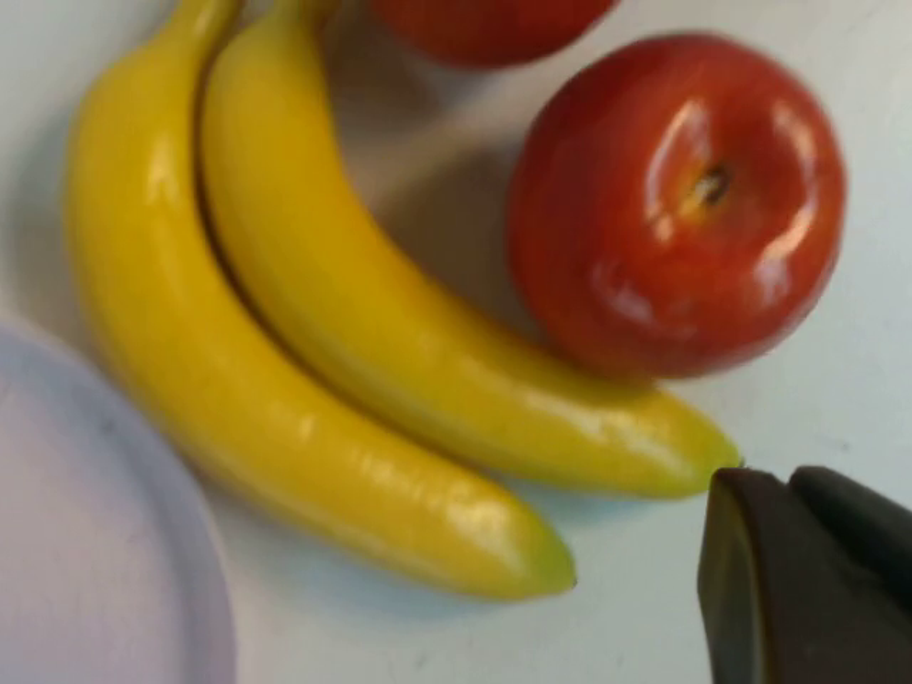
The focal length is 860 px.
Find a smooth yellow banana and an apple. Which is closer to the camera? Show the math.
Smooth yellow banana: pixel (394, 341), depth ~ 21.4 cm
Apple: pixel (679, 188), depth ~ 18.9 cm
Compare the depths: 18.9 < 21.4
Closer to the camera: apple
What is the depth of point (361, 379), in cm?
21.8
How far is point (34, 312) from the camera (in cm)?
24.5
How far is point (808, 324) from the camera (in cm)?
26.4
